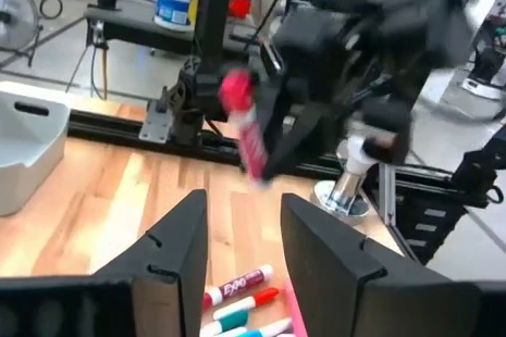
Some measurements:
Question: State the distance between the gripper fingertips and the marker near <262, 298>. Use a full sentence.
Answer: From the end effector fingertips to the marker near <262, 298> it is 0.336 metres.

